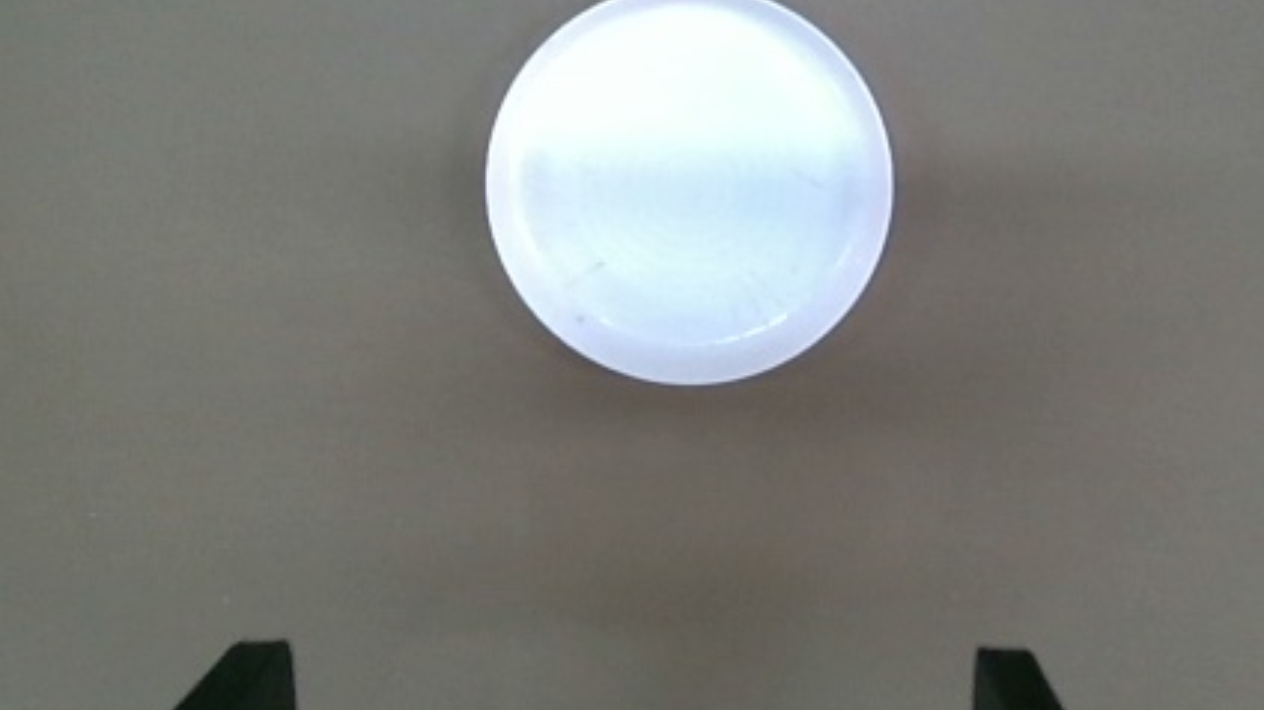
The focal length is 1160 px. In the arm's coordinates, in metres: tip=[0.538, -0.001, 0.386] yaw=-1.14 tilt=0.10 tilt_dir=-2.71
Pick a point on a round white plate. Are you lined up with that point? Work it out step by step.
Round white plate: pixel (693, 168)
Where the gripper would land: (691, 212)
Offset right in the image ~ 0.001 m
Offset up in the image ~ 0.021 m
Image right, in the arm's axes = (cos(yaw), sin(yaw)) = (cos(-1.14), sin(-1.14)) = (0.418, -0.909)
Image up, in the arm's axes = (-sin(yaw), cos(yaw)) = (0.909, 0.418)
Move = offset right * image right + offset up * image up = 0.001 * (0.418, -0.909) + 0.021 * (0.909, 0.418) = (0.020, 0.008) m
Target = tip + move = (0.538, -0.001) + (0.020, 0.008) = (0.558, 0.007) m
Length of the move = sqrt(0.020**2 + 0.008**2) = 0.022 m
Lined up (within 0.02 m)? 0.022 >= 0.02, so no
